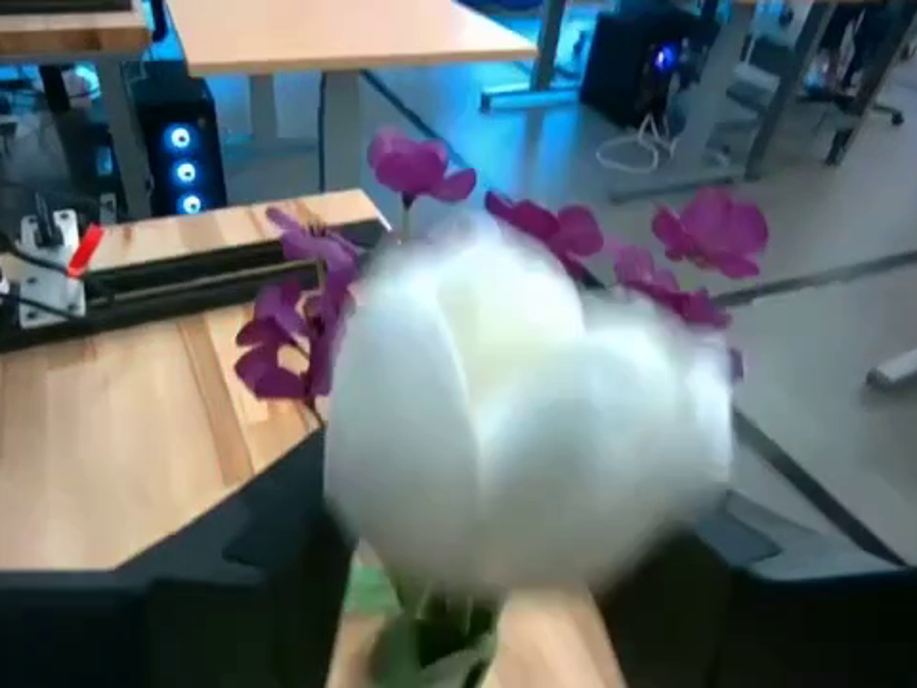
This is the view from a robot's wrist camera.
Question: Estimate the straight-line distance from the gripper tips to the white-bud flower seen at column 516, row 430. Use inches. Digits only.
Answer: 1.7

